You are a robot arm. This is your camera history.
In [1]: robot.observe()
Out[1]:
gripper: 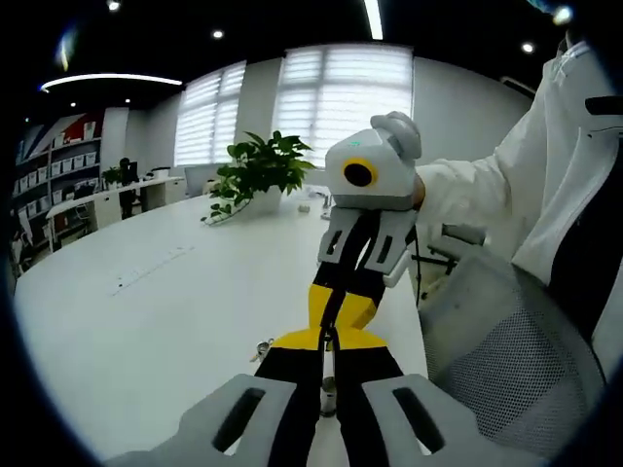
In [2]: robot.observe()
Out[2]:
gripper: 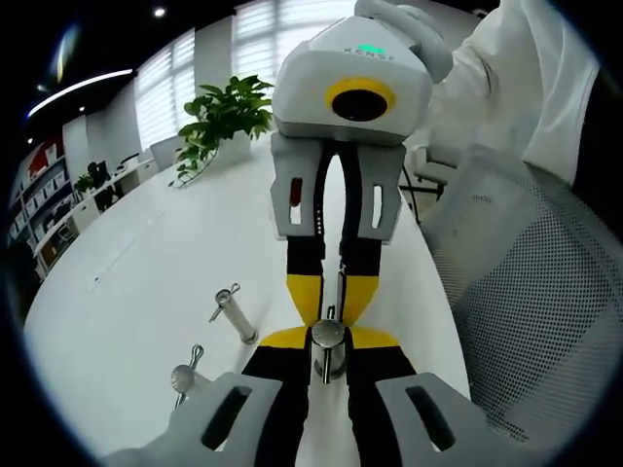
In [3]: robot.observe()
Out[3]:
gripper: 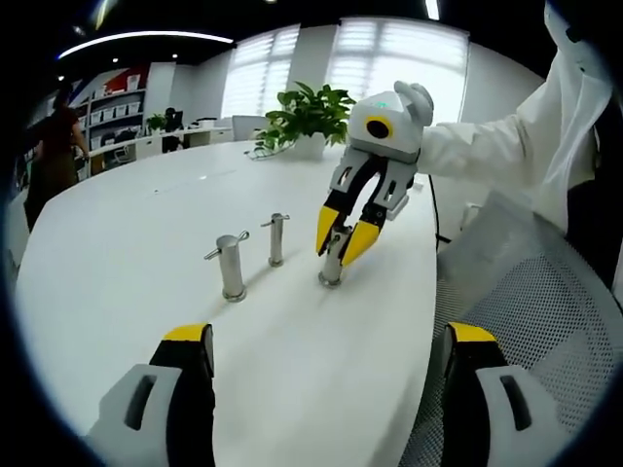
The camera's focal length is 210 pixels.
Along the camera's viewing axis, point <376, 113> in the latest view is 6.1 inches out.
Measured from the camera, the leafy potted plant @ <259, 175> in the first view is 30.0 inches away.
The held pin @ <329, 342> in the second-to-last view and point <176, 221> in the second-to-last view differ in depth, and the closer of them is the held pin @ <329, 342> in the second-to-last view.
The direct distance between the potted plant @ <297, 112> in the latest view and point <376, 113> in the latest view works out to 29.2 inches.
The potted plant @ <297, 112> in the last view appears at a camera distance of 29.5 inches.
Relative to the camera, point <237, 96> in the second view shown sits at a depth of 24.2 inches.
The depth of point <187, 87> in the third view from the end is 102.1 inches.
